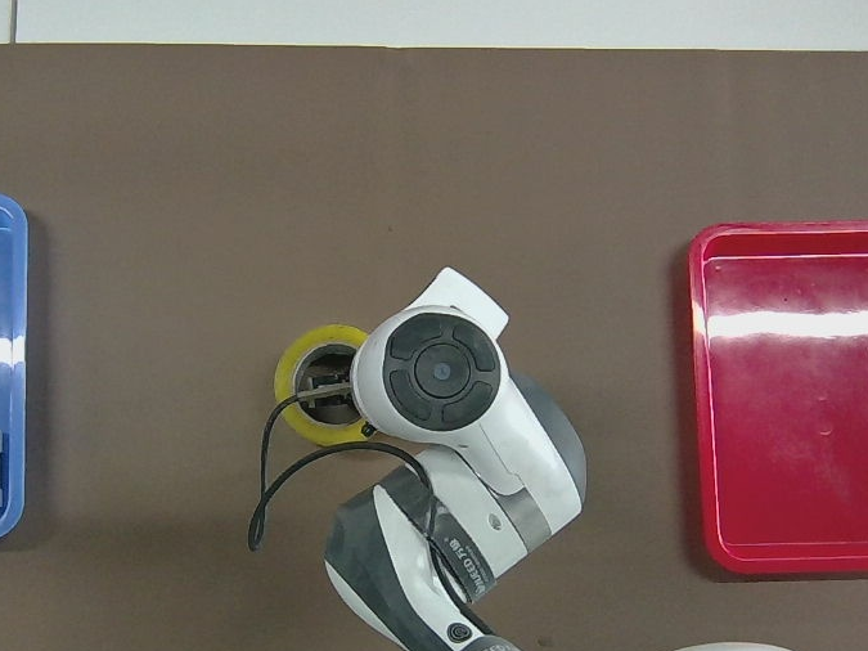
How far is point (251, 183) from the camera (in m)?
0.88
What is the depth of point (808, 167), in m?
0.88
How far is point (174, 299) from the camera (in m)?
0.88
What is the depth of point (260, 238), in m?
0.88
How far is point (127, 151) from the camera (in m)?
0.89
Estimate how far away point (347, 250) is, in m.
0.88
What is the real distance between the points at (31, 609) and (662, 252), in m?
0.70
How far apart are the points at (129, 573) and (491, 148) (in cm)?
55.0
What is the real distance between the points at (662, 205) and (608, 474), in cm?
27.6
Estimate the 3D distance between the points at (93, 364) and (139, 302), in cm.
7.6
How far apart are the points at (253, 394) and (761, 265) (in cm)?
51.6
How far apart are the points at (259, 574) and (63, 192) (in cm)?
42.7
